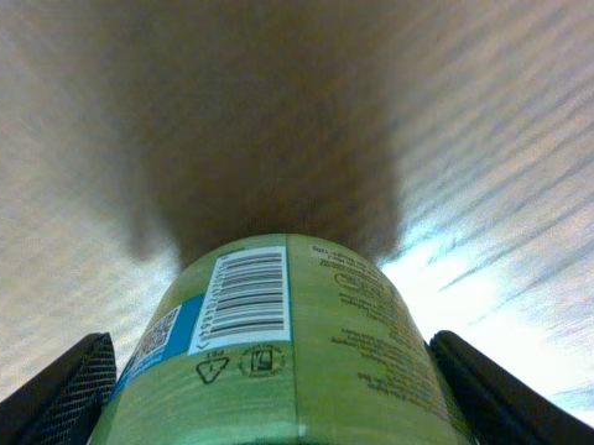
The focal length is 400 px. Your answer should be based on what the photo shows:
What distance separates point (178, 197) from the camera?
0.11 metres

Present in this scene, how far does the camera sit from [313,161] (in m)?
0.10

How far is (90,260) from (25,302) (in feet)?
0.10

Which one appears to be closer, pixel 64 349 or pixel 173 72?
pixel 173 72

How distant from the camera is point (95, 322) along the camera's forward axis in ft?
0.41

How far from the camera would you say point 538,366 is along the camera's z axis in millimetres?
131

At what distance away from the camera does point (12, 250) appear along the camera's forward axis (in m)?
0.12

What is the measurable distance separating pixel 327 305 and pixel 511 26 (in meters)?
0.08

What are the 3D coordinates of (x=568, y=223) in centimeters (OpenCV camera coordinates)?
(7.3, 0.0, 11.2)

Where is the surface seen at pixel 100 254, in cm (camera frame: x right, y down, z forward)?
(-5.8, 0.9, 11.6)

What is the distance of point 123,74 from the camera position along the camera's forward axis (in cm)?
9.7

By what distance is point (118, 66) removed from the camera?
0.10 metres

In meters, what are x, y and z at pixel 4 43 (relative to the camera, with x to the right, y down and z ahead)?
(-0.072, -0.044, 0.094)

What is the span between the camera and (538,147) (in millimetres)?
104

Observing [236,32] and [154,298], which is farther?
[154,298]

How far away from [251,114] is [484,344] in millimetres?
99

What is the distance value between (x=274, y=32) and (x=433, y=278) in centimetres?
8.0

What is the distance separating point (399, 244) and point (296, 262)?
39mm

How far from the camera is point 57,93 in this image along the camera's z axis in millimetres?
98

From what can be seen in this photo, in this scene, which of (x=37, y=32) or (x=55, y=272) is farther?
(x=55, y=272)

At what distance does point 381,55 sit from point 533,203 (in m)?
0.06
